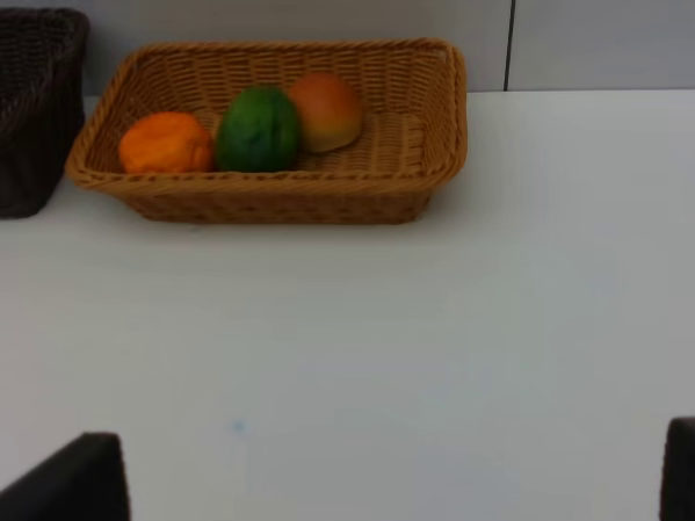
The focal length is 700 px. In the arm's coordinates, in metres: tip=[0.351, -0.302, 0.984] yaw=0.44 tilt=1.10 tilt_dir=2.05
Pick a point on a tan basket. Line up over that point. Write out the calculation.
Tan basket: pixel (279, 199)
Spot straight below the gripper: below the picture
Offset right in the picture ≈ -0.088 m
Offset up in the picture ≈ 0.323 m
Picture right, in the arm's axes = (cos(yaw), sin(yaw)) = (cos(0.44), sin(0.44)) = (0.905, 0.426)
Picture up, in the arm's axes = (-sin(yaw), cos(yaw)) = (-0.426, 0.905)
Move = offset right · picture right + offset up · picture up = -0.088 · (0.905, 0.426) + 0.323 · (-0.426, 0.905) = (-0.217, 0.255) m
Target = tip + move = (0.351, -0.302) + (-0.217, 0.255) = (0.134, -0.047) m
Length of the move = √((-0.217)² + 0.255²) = 0.335 m
Already lined up (within 0.02 m)? 0.335 ≥ 0.02, so no
